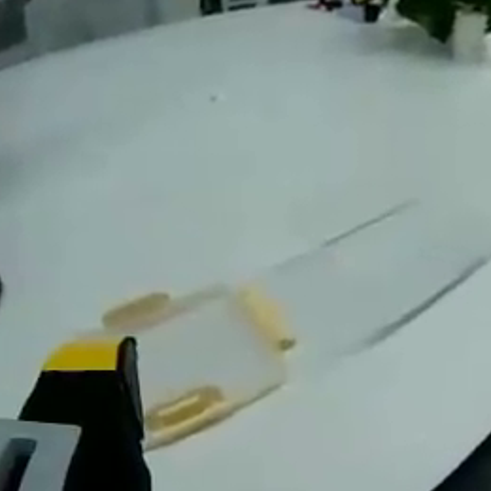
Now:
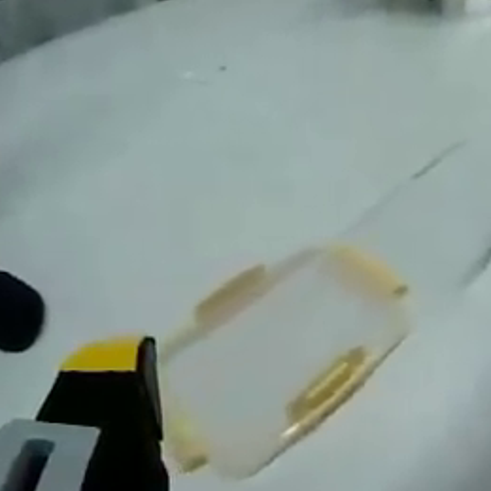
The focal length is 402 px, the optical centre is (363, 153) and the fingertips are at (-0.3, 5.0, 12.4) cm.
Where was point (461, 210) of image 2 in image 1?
[385, 273]
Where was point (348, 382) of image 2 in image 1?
[202, 414]
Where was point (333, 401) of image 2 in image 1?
[187, 426]
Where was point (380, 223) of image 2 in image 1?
[296, 274]
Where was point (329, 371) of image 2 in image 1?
[182, 398]
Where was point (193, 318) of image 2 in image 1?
[102, 324]
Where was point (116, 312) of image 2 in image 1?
[57, 304]
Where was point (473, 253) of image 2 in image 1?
[378, 320]
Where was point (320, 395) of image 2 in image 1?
[172, 416]
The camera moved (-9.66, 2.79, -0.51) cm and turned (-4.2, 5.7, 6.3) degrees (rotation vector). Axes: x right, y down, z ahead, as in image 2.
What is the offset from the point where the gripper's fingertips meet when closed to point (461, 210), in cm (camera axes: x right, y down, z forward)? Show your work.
In image 1: (385, 273)
Lens distortion: small
Without the rotation = (385, 273) rotated by (4.2, -5.7, -6.3) degrees = (356, 240)
Shift in x = 356 - 461 = -105 px
Pixels from centre = 356 - 363 = -7 px
Depth = (focal length * move right - pixels from centre * move ahead) / shift = (402 * (-9.66) - (-7) * (-0.51)) / (-105) = (-3883.32 - 3.57) / (-105) = -3886.89 / (-105) = 37.0 cm
Right of the camera ~ 9.3 cm
Down from the camera ~ 5.4 cm
From the fingertips = (right, down, depth) - fingertips = (9.3, 5.4, 37.0) - (-0.3, 5.0, 12.4) = (9.6, 0.4, 24.6) cm
Is that point where the fingertips would close? no
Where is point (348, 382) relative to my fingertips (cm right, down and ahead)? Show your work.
In image 1: (202, 414)
Lens distortion: too large to triangulate
Estimated depth ~ 21.4 cm
Right of the camera ~ -0.9 cm
Down from the camera ~ 13.8 cm
From the fingertips = (right, down, depth) - fingertips = (-0.9, 13.8, 21.4) - (-0.3, 5.0, 12.4) = (-0.6, 8.8, 9.0) cm
Is that point where the fingertips would close? no
